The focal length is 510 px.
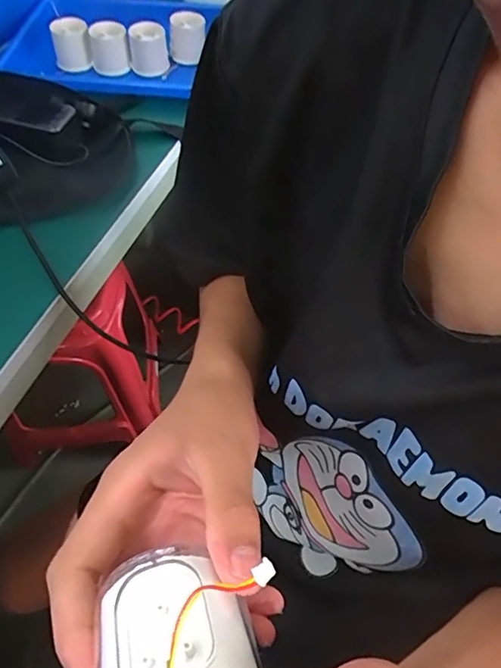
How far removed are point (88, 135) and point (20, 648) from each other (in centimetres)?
94.5

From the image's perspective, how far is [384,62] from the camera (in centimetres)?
21.0

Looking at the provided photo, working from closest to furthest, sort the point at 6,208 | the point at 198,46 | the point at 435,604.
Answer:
the point at 435,604, the point at 6,208, the point at 198,46

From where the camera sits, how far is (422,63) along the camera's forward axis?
8.00 inches

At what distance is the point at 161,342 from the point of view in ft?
4.180

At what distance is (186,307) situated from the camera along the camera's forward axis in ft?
4.482

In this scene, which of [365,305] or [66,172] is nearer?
[365,305]

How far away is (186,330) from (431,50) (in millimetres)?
1106

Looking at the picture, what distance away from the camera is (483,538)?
0.929 ft

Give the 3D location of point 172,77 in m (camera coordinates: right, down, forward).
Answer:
(-0.113, -0.372, 0.736)

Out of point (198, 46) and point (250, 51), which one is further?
point (198, 46)

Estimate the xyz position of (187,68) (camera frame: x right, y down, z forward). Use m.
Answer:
(-0.094, -0.395, 0.753)

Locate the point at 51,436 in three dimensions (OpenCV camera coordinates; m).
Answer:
(-0.431, 0.221, 1.093)

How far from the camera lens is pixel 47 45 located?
80.6cm

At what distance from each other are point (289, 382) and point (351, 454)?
0.234ft

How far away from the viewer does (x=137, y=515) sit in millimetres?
216

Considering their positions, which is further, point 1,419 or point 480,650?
point 1,419

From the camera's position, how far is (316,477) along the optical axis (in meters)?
0.367

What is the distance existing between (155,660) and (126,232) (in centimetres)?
51.0

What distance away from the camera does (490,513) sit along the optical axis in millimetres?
267

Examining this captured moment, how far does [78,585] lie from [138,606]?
0.116 ft

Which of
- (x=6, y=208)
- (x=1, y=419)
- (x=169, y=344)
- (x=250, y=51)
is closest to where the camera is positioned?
(x=250, y=51)

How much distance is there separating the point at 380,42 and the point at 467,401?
0.160 meters
